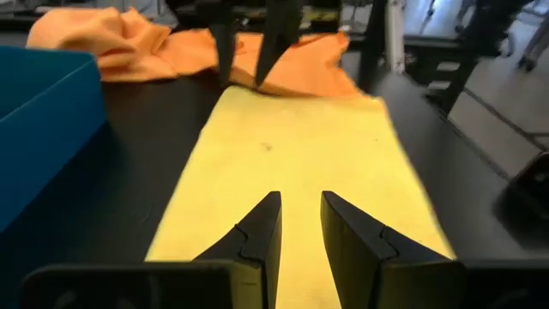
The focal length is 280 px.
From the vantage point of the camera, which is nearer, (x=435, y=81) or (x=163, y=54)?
(x=163, y=54)

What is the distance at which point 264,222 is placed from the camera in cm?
7.7

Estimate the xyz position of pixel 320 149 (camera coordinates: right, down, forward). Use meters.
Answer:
(0.045, -0.008, 0.288)

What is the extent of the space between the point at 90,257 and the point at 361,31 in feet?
1.996

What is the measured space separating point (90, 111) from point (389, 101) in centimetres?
36.8

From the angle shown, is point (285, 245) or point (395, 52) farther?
point (395, 52)

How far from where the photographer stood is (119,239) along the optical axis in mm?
195

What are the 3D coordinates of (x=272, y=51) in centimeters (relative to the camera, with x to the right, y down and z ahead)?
(-0.4, -11.0, 28.7)

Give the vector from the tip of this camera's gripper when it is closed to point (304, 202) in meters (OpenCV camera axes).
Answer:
(0.014, 0.019, 0.123)

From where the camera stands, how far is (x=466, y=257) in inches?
8.03

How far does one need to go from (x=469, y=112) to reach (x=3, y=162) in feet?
8.550

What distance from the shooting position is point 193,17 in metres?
0.290

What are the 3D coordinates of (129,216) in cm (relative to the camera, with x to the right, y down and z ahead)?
(-11.3, 4.5, 21.1)

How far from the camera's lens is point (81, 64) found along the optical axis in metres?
0.276

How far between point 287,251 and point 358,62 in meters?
0.419

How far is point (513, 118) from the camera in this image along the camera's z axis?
83.51 inches

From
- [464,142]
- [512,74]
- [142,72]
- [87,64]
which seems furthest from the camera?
[512,74]

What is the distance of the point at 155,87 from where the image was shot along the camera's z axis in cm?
37.6

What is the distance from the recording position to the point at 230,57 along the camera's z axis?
11.89 inches

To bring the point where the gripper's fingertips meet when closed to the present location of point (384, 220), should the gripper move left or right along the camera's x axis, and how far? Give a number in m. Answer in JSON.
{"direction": "right", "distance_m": 0.078}

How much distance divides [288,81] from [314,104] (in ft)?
0.176

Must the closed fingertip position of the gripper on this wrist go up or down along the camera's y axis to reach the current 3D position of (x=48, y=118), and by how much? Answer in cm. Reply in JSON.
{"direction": "up", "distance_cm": 5.0}

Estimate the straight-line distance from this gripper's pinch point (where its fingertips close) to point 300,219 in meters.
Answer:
0.113

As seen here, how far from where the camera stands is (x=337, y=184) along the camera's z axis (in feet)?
0.829

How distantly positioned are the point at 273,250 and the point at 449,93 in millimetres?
711

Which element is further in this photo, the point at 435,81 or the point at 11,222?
the point at 435,81

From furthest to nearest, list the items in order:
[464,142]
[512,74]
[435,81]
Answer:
[512,74] > [435,81] > [464,142]
